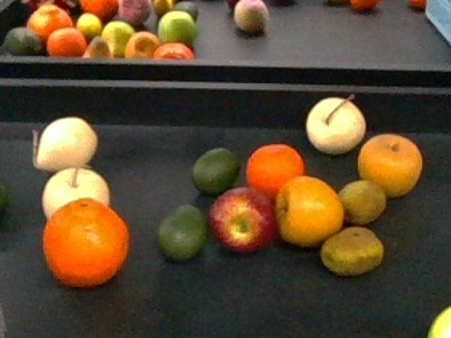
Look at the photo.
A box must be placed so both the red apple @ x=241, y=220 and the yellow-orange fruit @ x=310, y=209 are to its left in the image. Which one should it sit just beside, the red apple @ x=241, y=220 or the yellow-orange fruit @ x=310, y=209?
The yellow-orange fruit
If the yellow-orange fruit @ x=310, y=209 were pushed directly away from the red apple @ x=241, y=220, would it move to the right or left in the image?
Right
